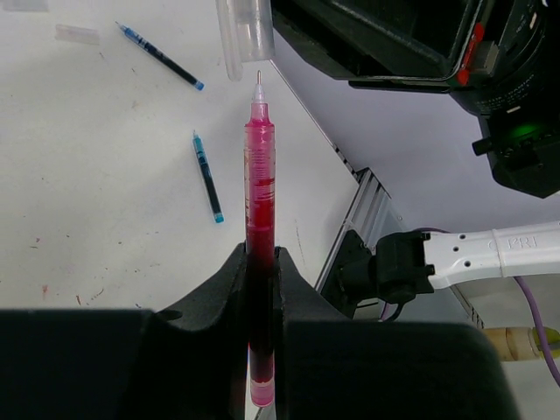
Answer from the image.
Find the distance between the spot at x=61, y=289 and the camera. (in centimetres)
28.6
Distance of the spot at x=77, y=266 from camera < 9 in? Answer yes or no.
no
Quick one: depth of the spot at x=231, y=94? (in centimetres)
51.2
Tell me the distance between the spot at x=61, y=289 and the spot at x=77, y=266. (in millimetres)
23
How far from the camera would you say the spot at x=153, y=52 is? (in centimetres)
42.6
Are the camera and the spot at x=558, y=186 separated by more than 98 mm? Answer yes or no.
yes
